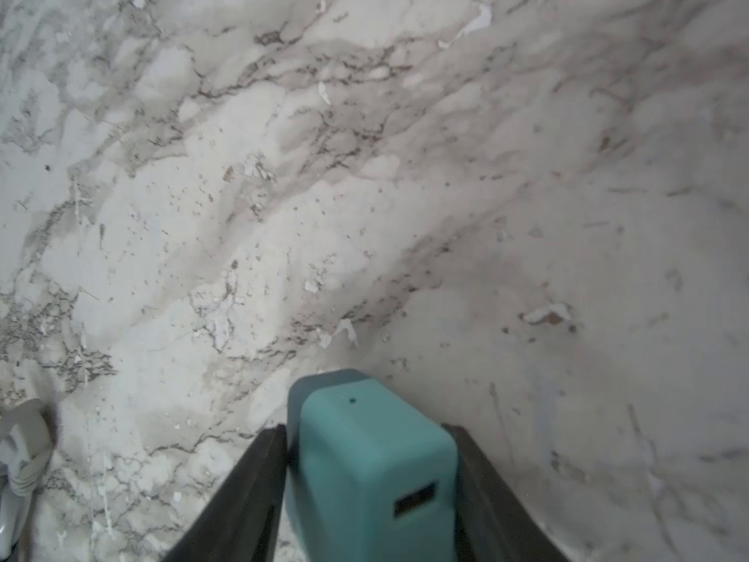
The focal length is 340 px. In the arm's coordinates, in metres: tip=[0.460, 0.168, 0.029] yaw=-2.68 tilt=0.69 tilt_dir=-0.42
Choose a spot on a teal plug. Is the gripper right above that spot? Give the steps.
Teal plug: pixel (369, 470)
Where the gripper would land: (355, 450)
Error right in the image ≈ 0.017 m
Error up in the image ≈ 0.011 m, after correcting for the viewing angle (in raw pixels, the point is below the landing spot)
Image right, in the arm's axes = (cos(yaw), sin(yaw)) = (cos(-2.68), sin(-2.68)) = (-0.895, -0.445)
Image up, in the arm's axes = (-sin(yaw), cos(yaw)) = (0.445, -0.895)
Move = error right × image right + error up × image up = 0.017 × (-0.895, -0.445) + 0.011 × (0.445, -0.895) = (-0.010, -0.017) m
Target = tip + move = (0.460, 0.168) + (-0.010, -0.017) = (0.450, 0.151) m
Distance to move = √((-0.010)² + (-0.017)²) = 0.01972 m
Lined up (within 0.02 m)? 0.01972 < 0.02, so yes
